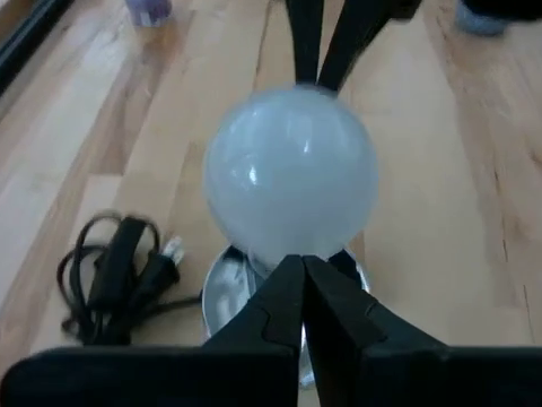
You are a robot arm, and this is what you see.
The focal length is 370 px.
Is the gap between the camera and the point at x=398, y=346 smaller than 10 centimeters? Yes
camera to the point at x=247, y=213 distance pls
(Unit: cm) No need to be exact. Roughly 12 centimeters
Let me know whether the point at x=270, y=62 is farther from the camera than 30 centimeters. Yes
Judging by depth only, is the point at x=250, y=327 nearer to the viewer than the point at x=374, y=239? Yes
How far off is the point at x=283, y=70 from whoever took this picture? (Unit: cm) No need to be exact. Roughly 36 centimeters
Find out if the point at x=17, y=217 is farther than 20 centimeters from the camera Yes
